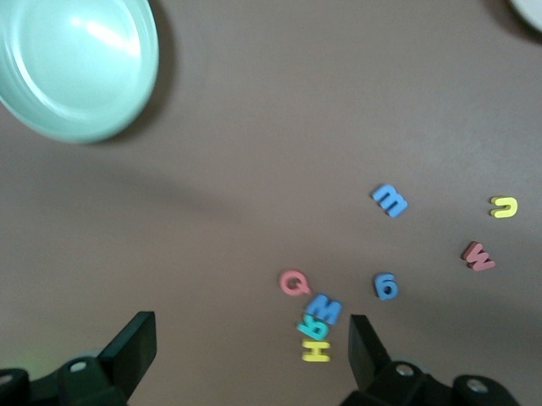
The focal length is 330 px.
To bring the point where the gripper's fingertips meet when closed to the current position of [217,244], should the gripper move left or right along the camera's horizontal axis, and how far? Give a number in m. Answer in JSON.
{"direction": "left", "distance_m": 0.060}

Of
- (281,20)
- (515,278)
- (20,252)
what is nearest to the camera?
(281,20)

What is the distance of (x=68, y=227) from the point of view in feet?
1.37

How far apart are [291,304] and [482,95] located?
1.071 feet

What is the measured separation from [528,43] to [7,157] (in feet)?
1.98

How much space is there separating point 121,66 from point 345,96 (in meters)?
0.25

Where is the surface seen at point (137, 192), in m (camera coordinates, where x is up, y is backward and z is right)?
(0.017, -0.400, -0.166)

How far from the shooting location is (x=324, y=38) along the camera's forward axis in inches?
13.68

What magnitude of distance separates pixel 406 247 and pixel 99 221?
38.3cm

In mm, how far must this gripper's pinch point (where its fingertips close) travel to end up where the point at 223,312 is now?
284

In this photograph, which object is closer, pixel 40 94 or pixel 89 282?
pixel 40 94

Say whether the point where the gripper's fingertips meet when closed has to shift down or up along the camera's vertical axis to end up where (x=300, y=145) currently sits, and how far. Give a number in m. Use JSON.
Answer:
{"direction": "up", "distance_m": 0.133}

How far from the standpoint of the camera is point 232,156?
1.254ft

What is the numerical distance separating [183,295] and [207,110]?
23.7 centimetres

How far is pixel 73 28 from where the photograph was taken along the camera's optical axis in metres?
0.36

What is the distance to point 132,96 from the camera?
364 mm

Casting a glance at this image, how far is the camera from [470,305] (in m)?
0.41

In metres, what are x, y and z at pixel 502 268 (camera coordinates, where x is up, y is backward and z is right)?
(-0.075, -0.394, 0.278)

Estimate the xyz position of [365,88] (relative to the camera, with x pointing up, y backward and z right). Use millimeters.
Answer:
(129, -357, 100)

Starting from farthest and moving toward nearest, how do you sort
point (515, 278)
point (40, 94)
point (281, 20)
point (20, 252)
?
1. point (20, 252)
2. point (515, 278)
3. point (40, 94)
4. point (281, 20)

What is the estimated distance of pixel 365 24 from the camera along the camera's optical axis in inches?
13.47

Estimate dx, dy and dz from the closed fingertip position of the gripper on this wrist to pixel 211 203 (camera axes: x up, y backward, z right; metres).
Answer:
(0.066, -0.233, -0.065)

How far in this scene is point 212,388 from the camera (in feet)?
1.51

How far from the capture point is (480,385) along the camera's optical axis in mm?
95

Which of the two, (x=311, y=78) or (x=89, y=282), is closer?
(x=311, y=78)

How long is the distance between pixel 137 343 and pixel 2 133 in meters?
0.41

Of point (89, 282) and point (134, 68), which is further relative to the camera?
point (89, 282)
